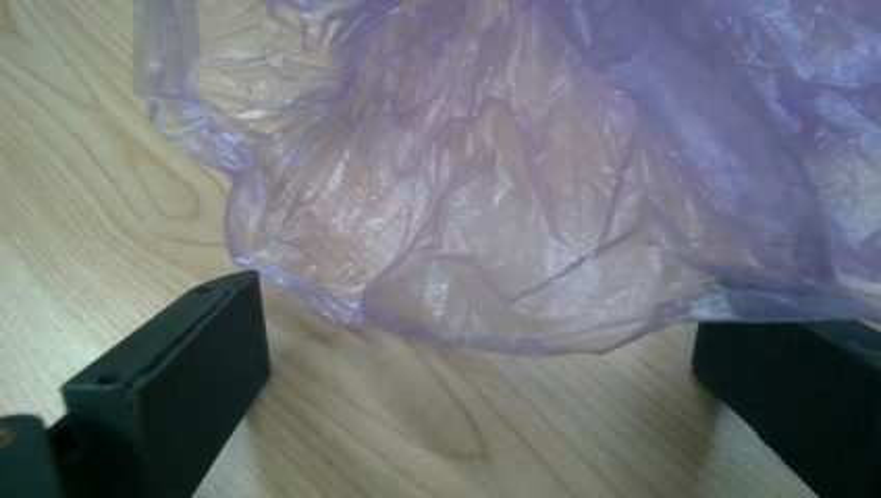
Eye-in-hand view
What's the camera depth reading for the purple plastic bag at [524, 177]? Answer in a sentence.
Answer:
Relative to the camera, the purple plastic bag at [524, 177] sits at a depth of 115 millimeters.
